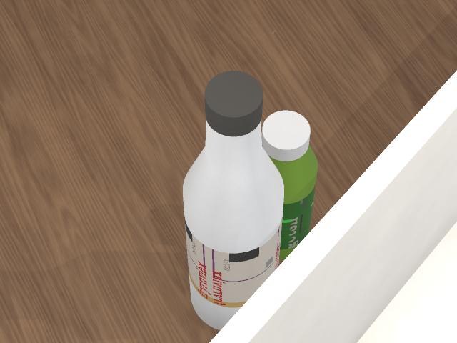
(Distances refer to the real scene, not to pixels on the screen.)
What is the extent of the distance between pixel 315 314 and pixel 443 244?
0.22m

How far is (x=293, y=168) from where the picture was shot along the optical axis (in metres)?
0.64

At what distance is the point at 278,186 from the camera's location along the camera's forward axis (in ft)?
1.91

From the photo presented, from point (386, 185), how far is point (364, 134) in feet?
0.94

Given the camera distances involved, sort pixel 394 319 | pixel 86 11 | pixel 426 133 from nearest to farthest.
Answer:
pixel 426 133 < pixel 394 319 < pixel 86 11

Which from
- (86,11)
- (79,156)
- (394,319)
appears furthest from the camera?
(86,11)

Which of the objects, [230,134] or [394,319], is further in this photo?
[394,319]

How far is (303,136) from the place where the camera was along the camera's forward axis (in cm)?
62.5

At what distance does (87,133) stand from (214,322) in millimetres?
193

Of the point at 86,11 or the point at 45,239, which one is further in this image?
the point at 86,11

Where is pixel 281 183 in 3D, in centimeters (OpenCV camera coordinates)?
(3.1, 0.7, 59.1)

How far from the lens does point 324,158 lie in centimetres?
77.1

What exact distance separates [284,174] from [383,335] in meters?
0.14

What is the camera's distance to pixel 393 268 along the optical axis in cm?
63.8

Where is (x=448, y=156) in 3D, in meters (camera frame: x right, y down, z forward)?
(0.126, -0.009, 0.577)

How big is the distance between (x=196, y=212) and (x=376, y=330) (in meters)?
0.18

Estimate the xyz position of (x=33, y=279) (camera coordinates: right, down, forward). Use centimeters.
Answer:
(-13.9, 7.7, 71.6)

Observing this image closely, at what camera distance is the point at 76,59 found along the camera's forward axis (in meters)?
0.82

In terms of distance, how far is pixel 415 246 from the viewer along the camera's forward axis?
2.154 feet

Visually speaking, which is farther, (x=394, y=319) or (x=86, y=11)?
(x=86, y=11)

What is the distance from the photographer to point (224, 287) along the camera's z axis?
0.64 meters

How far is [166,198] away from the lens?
75.3 centimetres

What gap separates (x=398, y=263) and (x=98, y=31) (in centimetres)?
34.2
